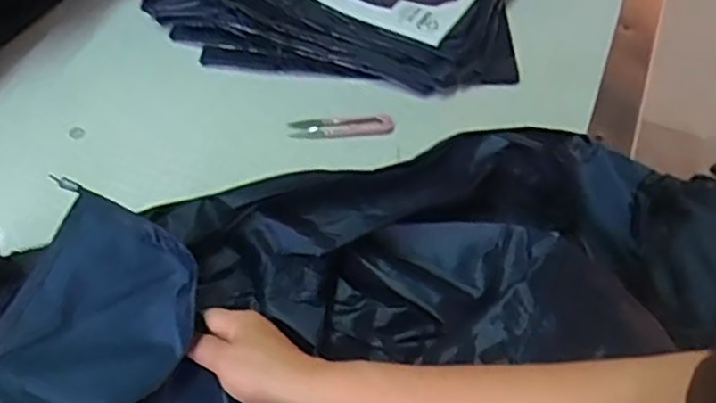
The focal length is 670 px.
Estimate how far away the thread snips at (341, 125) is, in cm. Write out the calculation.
Edges: (289, 131), (395, 124)
Physical span ≈ 10.5 cm
Apparent span = sqrt((395 - 289)^2 + (131 - 124)^2) = 106 px
Depth = focal length * physical span / apparent span = 670 * 10.5 / 106 = 66.4 cm
